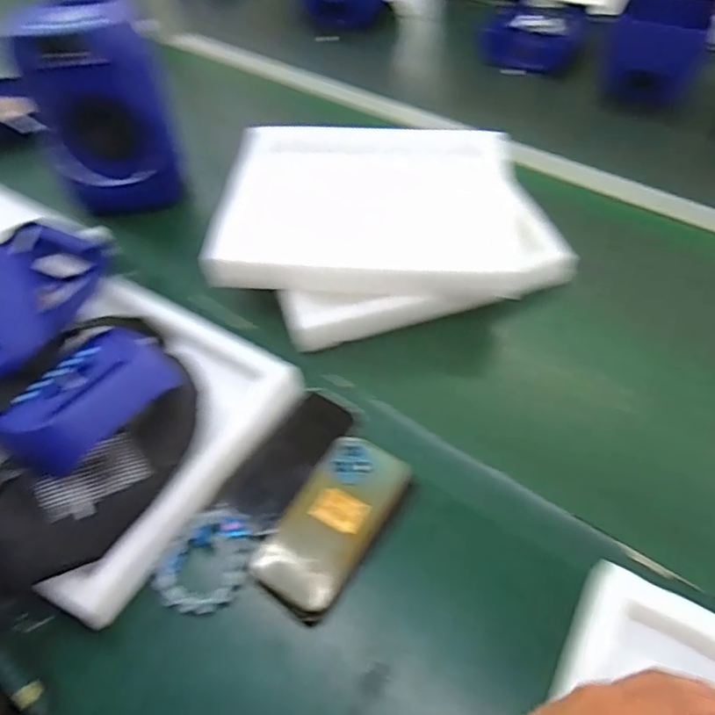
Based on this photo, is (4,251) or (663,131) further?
(663,131)

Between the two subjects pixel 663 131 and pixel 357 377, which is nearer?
pixel 357 377

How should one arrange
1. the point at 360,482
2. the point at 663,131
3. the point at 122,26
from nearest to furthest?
the point at 360,482, the point at 122,26, the point at 663,131

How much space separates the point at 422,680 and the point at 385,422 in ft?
0.799

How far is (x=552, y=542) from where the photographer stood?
0.535 meters

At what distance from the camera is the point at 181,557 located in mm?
514

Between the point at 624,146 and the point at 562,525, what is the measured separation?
87.2cm

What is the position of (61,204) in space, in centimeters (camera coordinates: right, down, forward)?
(-45.1, -23.4, 86.5)

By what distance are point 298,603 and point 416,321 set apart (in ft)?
1.163

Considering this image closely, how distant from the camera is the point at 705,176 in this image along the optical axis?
104.6cm

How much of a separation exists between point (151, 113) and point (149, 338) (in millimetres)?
380

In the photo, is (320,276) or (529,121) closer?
(320,276)

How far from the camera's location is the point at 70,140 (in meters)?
0.791

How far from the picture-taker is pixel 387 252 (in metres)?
0.695

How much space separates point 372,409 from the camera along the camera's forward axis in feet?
2.005

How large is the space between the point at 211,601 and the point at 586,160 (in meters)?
1.079

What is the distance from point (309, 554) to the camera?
0.502 meters

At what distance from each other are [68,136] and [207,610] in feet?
2.176

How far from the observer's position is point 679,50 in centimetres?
103.8

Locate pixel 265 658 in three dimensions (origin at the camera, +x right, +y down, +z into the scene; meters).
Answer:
(-0.076, 0.248, 0.468)

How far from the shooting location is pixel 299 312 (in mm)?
665

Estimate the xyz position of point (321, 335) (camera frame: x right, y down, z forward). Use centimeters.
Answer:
(-4.3, -2.6, 66.7)

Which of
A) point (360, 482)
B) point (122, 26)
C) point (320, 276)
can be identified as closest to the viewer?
point (360, 482)
